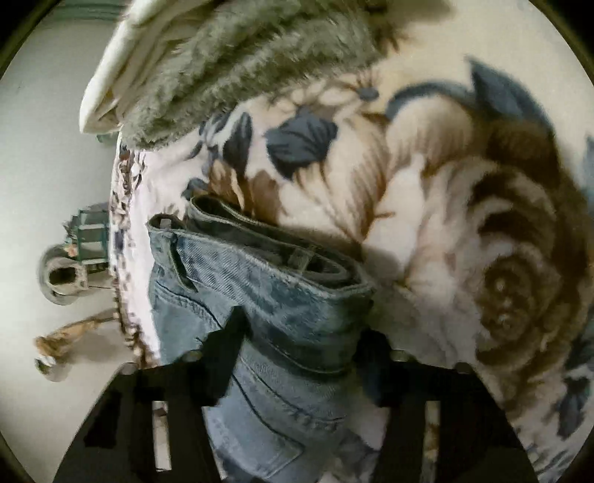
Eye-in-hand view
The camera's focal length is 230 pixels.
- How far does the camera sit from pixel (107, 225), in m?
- 1.145 meters
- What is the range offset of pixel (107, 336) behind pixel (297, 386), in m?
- 1.289 meters
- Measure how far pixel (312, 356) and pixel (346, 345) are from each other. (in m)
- 0.019 meters
